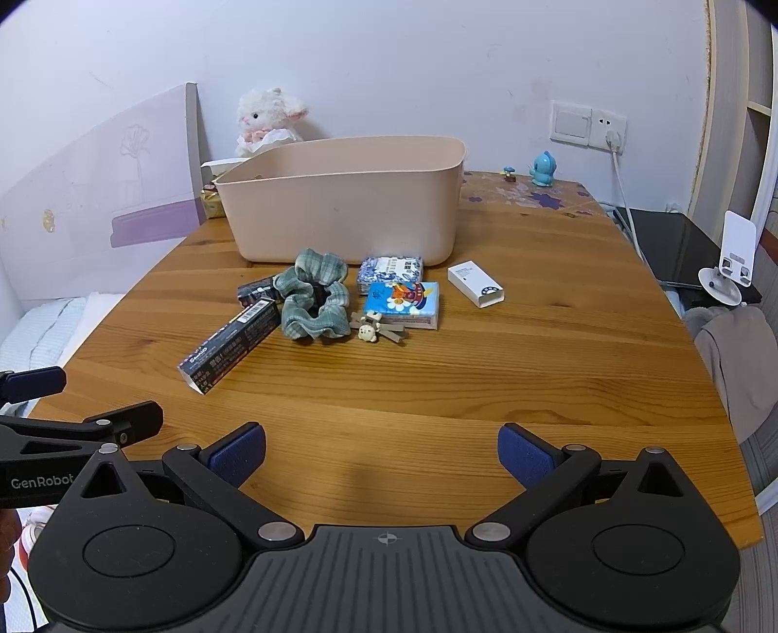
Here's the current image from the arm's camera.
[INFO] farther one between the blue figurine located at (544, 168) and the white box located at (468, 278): blue figurine
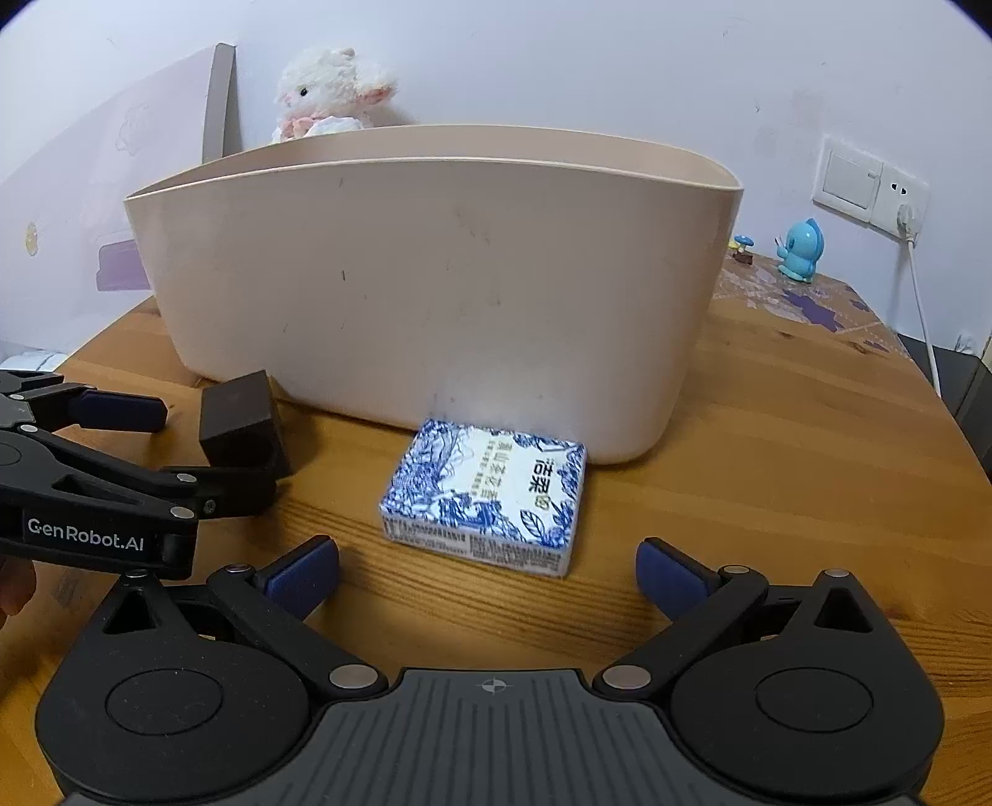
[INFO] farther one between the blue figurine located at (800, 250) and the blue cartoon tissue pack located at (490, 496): blue figurine
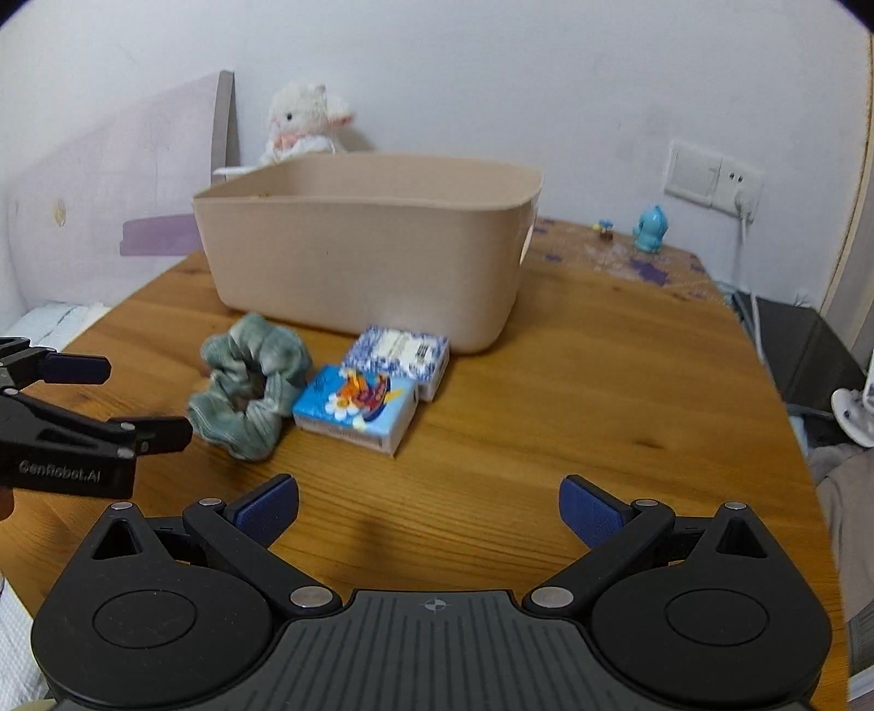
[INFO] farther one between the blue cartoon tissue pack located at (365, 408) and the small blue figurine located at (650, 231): small blue figurine
